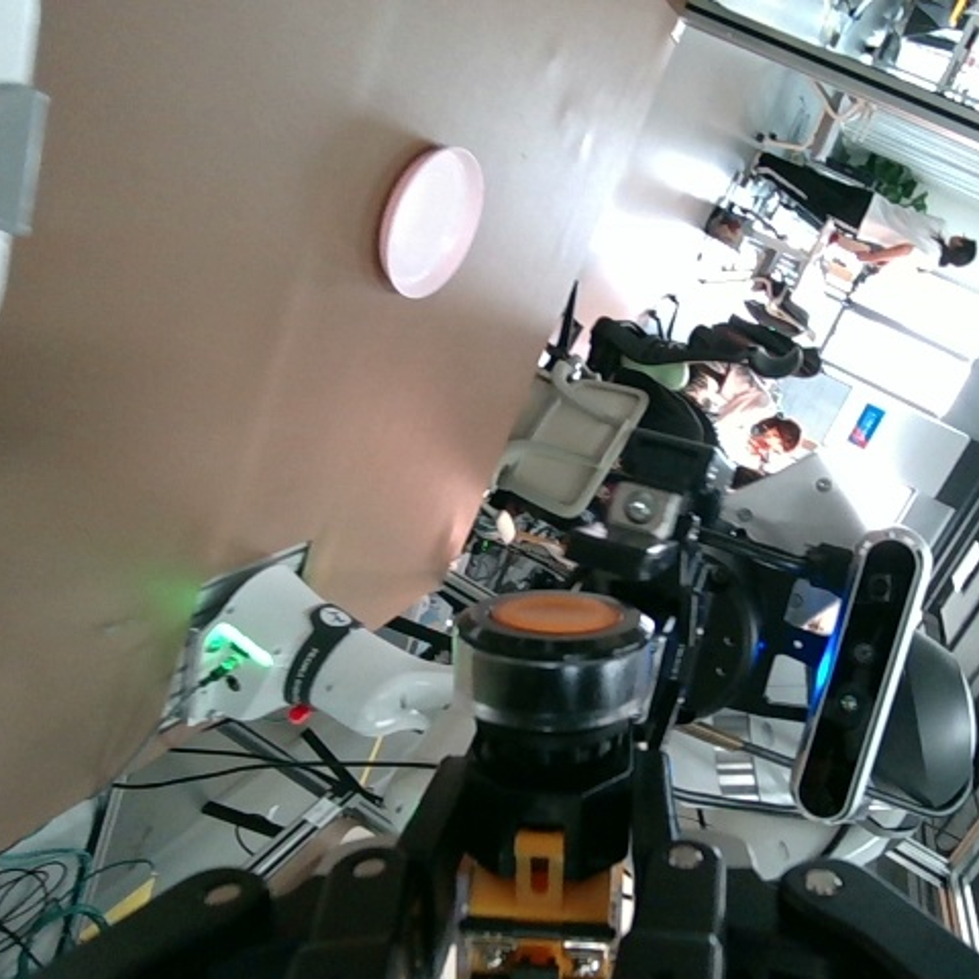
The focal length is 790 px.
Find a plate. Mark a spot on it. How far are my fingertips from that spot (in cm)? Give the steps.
Where the fingertips would meet: pixel (552, 797), depth ≈ 16.4 cm
Plate: pixel (435, 204), depth ≈ 96.5 cm
Forward = object depth - fingertip depth = 96.5 - 16.4 = 80.1 cm
Right of the fingertips ≈ -19.4 cm
Down from the fingertips ≈ -42.2 cm
Total distance = sqrt(forward^2 + right^2 + down^2) = sqrt(80.1^2 + (-19.4)^2 + (-42.2)^2) = 92.6 cm
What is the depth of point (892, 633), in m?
0.29
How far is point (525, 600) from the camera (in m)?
0.16
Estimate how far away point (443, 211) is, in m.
0.99
